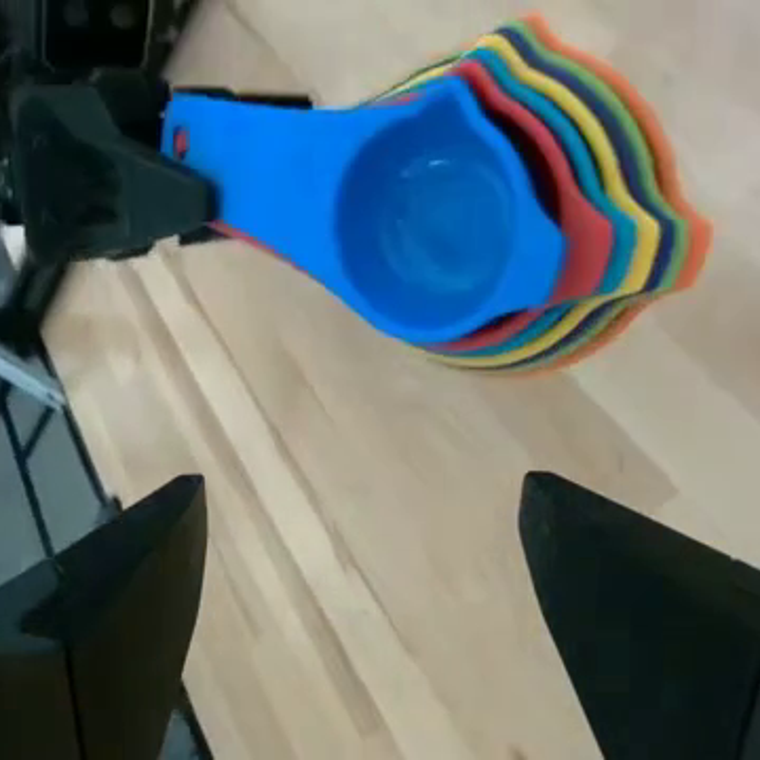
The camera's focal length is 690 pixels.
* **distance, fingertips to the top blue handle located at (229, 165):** 12.8cm
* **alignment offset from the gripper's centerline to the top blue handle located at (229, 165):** left 3.0cm, up 4.5cm
